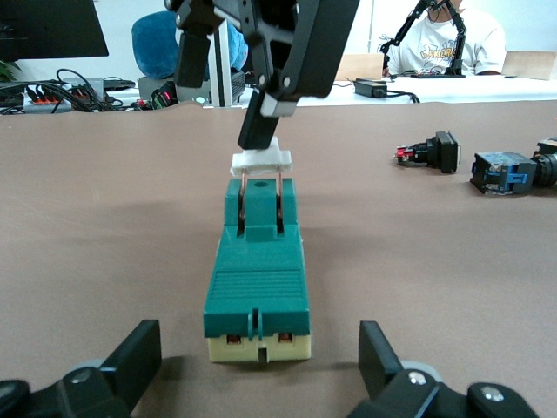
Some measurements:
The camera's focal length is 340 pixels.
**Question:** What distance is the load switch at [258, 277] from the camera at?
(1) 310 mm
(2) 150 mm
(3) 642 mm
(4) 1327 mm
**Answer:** (2) 150 mm

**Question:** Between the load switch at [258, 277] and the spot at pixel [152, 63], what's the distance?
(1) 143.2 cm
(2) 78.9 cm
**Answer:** (2) 78.9 cm

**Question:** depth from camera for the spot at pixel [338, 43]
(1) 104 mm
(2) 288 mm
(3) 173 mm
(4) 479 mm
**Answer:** (3) 173 mm

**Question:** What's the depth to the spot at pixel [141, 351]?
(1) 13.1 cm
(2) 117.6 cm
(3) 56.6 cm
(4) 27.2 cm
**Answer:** (1) 13.1 cm

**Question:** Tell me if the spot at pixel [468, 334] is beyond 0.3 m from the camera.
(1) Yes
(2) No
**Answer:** (2) No

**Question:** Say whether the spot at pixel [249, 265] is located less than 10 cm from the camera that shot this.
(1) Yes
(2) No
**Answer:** (2) No

